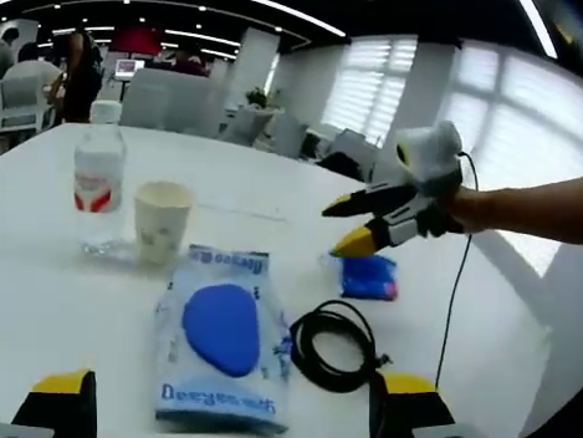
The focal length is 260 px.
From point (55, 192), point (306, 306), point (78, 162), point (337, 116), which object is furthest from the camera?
point (337, 116)

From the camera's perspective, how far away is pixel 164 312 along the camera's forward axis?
0.254 meters

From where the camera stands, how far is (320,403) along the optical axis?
22.3 cm

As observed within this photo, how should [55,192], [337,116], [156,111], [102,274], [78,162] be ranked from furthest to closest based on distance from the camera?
[337,116]
[156,111]
[55,192]
[102,274]
[78,162]

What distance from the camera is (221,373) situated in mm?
210

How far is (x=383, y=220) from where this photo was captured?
0.312 m

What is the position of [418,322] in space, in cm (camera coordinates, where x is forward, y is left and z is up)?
(40.9, -23.5, -17.4)

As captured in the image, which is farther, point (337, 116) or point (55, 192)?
point (337, 116)

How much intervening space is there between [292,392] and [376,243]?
19.2 cm

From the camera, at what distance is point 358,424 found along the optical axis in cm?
20.8

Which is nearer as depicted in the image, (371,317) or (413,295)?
(371,317)

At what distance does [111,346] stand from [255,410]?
0.158 metres

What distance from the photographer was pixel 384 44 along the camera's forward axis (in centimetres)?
314.8

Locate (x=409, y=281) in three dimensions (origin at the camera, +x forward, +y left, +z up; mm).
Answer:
(537, -268, -130)

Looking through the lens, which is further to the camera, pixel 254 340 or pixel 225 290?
pixel 225 290

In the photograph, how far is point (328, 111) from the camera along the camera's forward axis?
169.62 inches

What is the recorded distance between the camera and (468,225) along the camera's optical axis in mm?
290

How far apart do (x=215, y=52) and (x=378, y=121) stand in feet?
14.340

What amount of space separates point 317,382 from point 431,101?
10.363 feet

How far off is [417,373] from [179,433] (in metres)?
0.312

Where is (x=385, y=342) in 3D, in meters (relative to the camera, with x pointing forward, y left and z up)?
(0.340, -0.146, -0.174)

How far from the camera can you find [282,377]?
0.234m

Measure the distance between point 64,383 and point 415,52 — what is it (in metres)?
3.828
